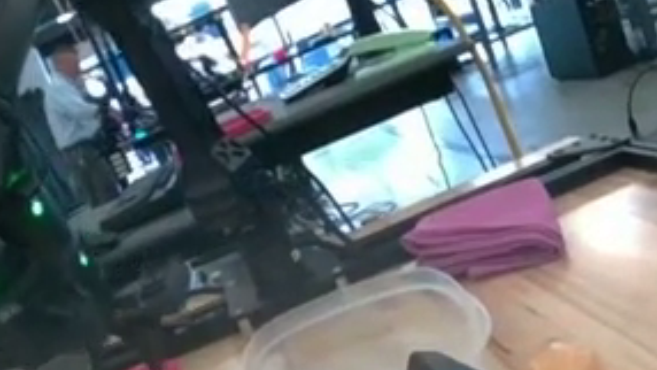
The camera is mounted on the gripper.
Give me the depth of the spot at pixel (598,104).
It's 394.1 centimeters away.
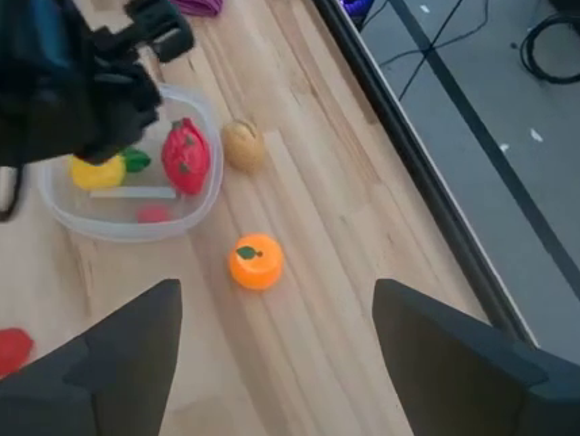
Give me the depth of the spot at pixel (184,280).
It's 42.8 centimeters away.
